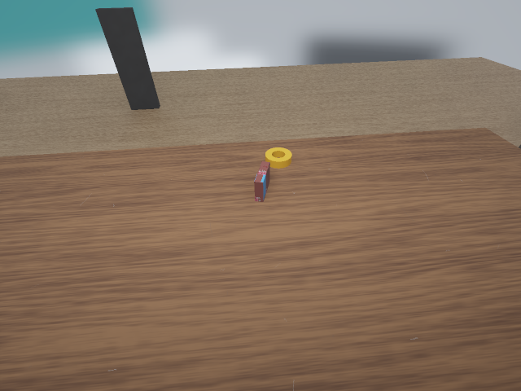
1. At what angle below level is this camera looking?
Approximately 41 degrees.
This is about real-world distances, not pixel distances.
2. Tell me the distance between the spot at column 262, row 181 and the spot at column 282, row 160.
Approximately 13 centimeters.
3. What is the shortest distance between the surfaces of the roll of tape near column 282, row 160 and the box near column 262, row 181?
Approximately 5 centimeters.
